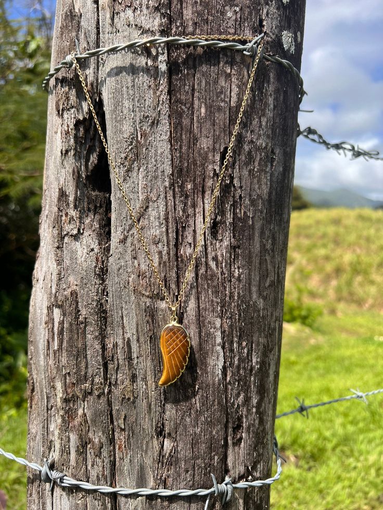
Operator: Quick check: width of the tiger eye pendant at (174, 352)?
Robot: ~1.6 centimetres.
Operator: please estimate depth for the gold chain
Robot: ~38.1 centimetres.
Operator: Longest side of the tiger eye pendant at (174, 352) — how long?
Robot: ~3.7 centimetres.
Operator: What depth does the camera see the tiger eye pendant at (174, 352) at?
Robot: ~37.1 centimetres.
